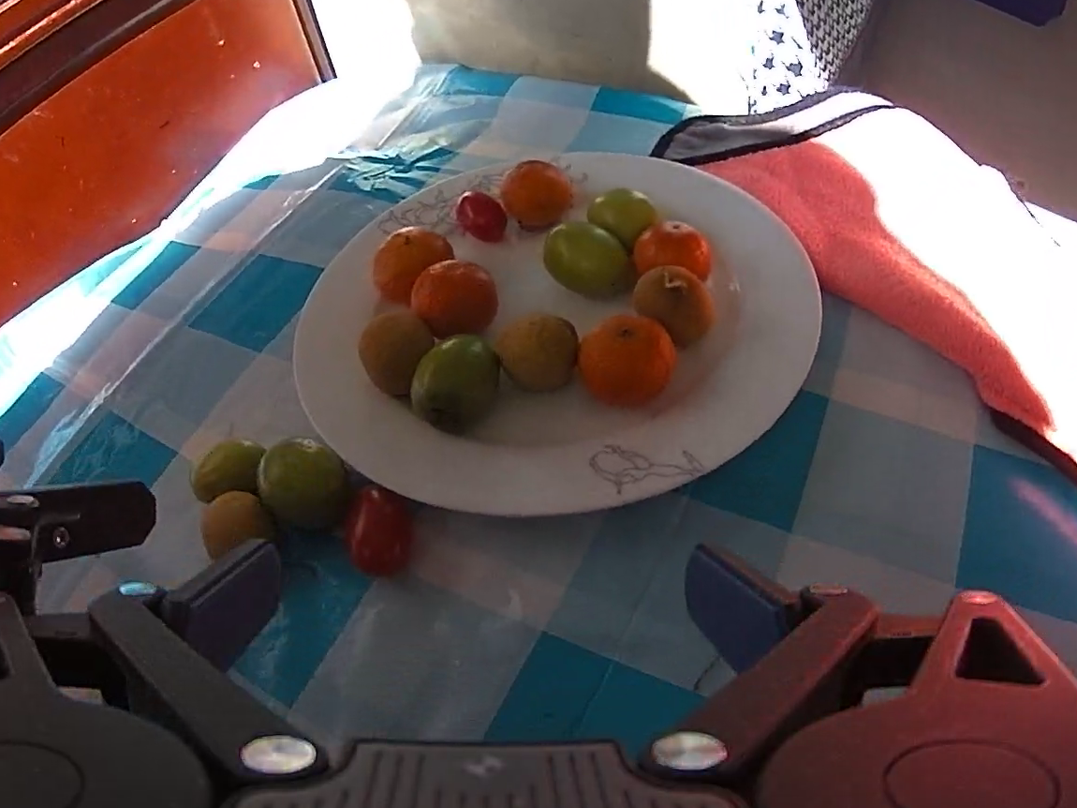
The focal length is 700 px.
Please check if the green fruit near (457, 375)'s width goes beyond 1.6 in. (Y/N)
N
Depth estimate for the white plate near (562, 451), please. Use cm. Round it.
The depth is 22 cm.
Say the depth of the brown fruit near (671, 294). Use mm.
Close to 226 mm.
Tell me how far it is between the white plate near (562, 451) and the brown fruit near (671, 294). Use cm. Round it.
Straight line: 6 cm.
